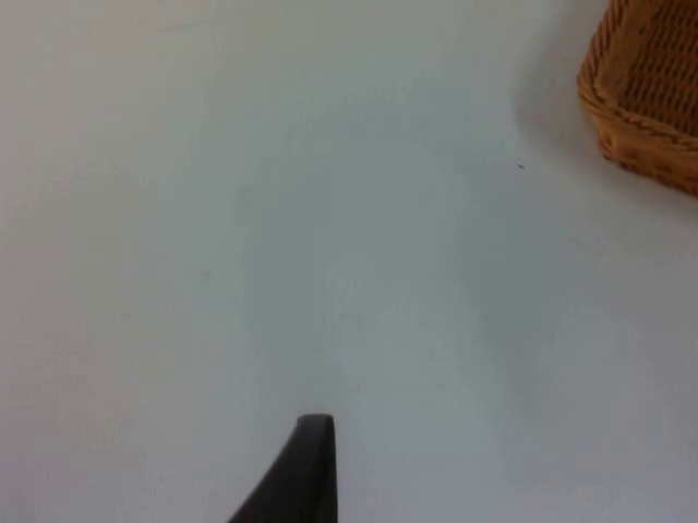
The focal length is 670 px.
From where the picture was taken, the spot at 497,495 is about 36.1 cm away.
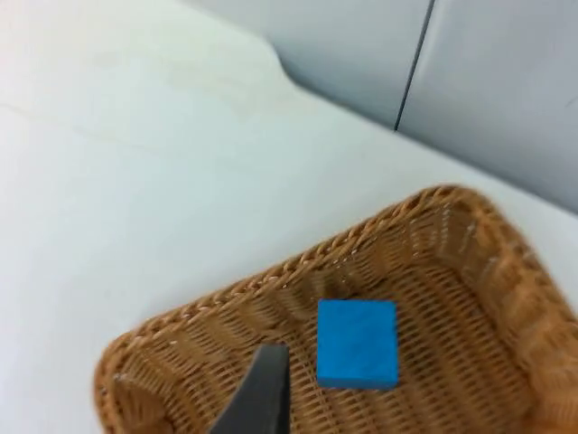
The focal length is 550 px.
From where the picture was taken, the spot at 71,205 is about 44.8 cm away.
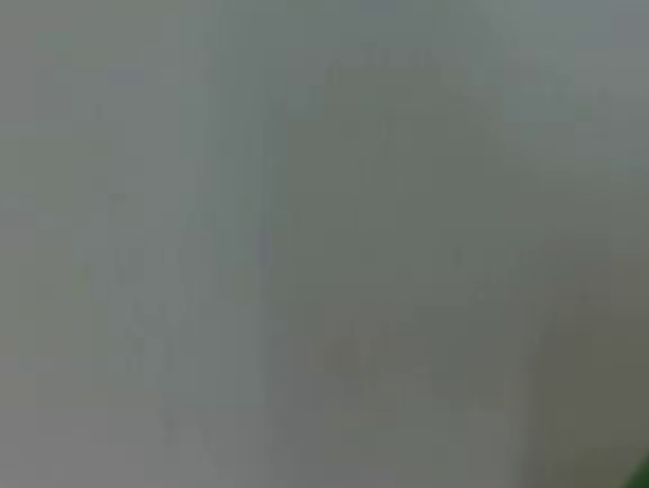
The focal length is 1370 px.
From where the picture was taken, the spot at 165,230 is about 13.8 cm away.
